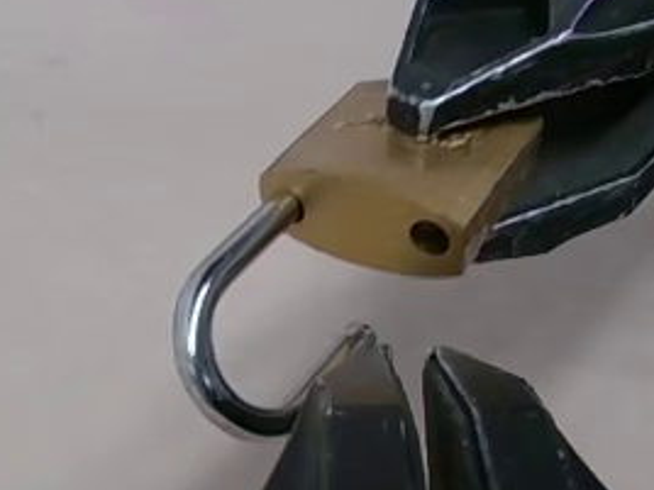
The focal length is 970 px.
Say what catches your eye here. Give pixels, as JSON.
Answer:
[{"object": "shackle", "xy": [194, 337]}]

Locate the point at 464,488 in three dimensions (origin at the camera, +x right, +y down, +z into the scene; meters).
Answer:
(0.010, 0.019, 0.072)

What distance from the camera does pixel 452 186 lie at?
10.3 centimetres

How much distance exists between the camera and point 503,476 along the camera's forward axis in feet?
0.23

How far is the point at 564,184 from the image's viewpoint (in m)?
0.11

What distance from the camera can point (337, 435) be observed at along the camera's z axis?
0.247 ft

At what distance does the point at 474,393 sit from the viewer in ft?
0.27

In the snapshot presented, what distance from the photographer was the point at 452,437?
0.256 feet

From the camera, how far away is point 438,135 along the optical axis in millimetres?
104

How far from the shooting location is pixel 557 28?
0.340ft
